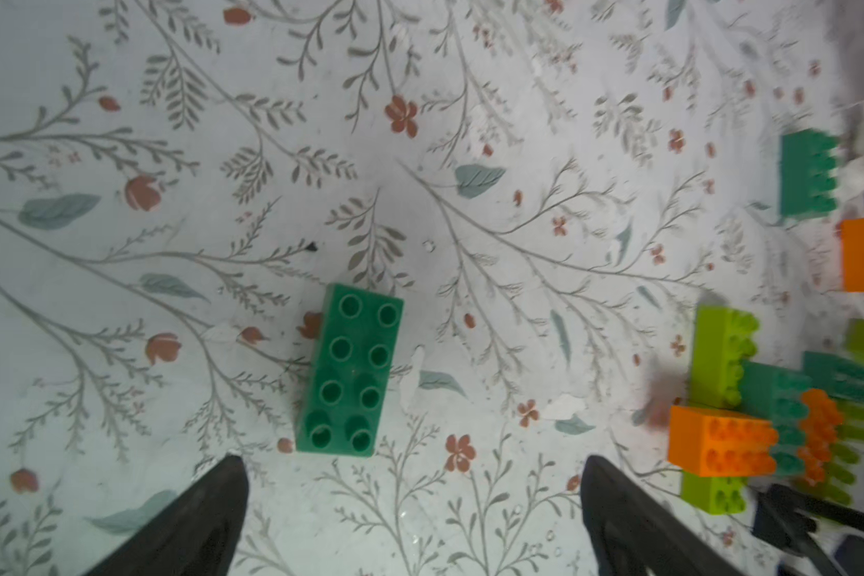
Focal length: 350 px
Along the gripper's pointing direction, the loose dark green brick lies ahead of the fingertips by 4.4 cm.
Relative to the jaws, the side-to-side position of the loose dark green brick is 2.6 cm left.
